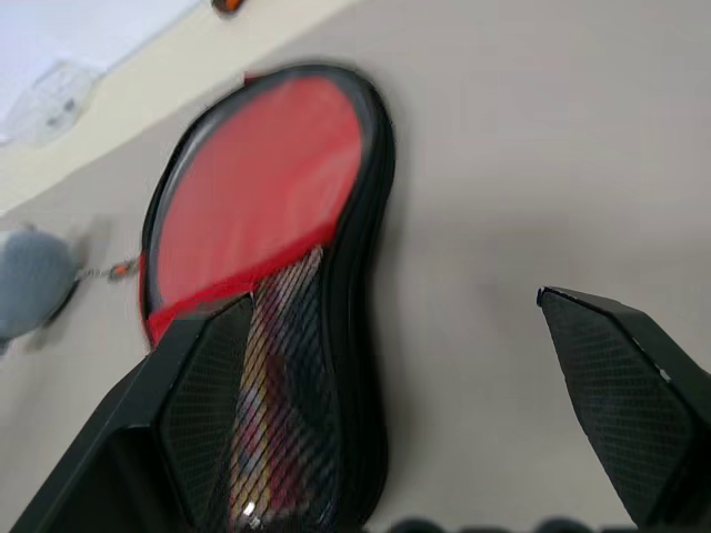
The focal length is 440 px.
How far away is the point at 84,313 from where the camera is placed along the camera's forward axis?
311 millimetres

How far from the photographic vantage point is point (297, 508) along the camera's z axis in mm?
140

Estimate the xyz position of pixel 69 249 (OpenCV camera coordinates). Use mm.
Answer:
(-236, -14, 367)

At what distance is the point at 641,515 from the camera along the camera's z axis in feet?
0.227

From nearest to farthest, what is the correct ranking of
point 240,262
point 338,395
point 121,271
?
point 338,395 < point 240,262 < point 121,271

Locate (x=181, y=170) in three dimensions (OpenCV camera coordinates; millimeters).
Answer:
(-118, -68, 308)

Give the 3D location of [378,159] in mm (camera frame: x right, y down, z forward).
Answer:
(14, -50, 207)

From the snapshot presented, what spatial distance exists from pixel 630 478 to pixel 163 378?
7.7 centimetres

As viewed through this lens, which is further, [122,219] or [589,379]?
[122,219]

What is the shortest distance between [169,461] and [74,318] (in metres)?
0.307

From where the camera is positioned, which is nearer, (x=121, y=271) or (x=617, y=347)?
(x=617, y=347)

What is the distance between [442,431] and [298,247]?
0.321ft

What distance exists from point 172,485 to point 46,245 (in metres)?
0.324

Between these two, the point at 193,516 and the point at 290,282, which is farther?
the point at 290,282

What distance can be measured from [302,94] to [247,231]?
0.094m

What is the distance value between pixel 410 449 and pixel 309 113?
0.189 metres

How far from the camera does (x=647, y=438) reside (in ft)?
0.222

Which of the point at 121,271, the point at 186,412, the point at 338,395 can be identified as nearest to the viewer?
the point at 186,412

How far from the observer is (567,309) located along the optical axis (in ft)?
0.306

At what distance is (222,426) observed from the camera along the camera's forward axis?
8.1cm

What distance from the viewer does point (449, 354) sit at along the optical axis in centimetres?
15.6

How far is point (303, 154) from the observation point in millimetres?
239

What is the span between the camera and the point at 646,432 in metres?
0.068
